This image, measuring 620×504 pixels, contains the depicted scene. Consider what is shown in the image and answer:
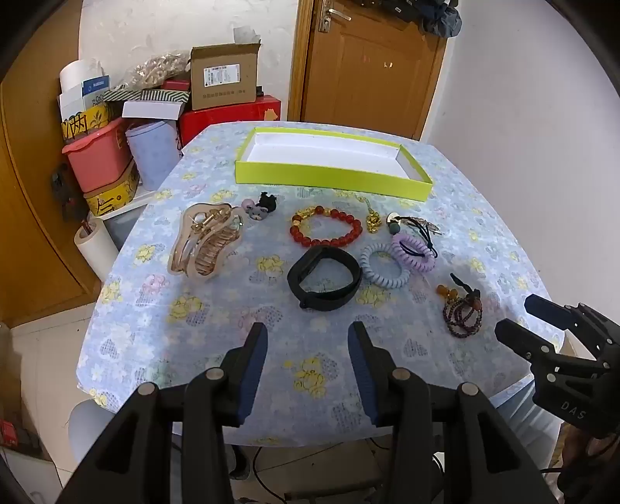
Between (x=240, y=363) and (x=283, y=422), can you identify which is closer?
(x=240, y=363)

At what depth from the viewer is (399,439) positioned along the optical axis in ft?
0.158

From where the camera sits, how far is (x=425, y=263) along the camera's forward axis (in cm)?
21.7

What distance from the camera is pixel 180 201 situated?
26.4 cm

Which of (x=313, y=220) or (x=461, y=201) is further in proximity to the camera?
(x=461, y=201)

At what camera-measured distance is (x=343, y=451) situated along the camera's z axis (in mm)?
479

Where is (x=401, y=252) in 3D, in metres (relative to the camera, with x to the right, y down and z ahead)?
(0.092, -0.014, 0.218)

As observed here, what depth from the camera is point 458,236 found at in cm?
27.6

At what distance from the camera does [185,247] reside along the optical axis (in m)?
0.172

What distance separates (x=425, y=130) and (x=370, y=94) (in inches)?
21.49

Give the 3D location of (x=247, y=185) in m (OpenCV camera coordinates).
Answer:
(-0.077, -0.106, 0.294)

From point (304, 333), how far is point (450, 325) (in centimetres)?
13.5

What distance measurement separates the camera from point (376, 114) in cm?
107.3

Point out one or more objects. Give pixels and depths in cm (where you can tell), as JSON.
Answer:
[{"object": "lilac spiral hair tie", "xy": [413, 252]}, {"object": "black wristband", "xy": [326, 279], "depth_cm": 20.8}, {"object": "table", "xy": [462, 197], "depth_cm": 35.8}, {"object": "red bead bracelet", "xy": [326, 229]}, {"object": "shallow lime-green tray", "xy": [333, 177], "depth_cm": 29.3}, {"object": "gold chain charm", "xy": [372, 221]}]

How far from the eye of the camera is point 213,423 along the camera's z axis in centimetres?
5.5

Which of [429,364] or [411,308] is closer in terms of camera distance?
[429,364]

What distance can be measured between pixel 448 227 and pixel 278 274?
23.9 cm

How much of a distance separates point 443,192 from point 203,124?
807 mm
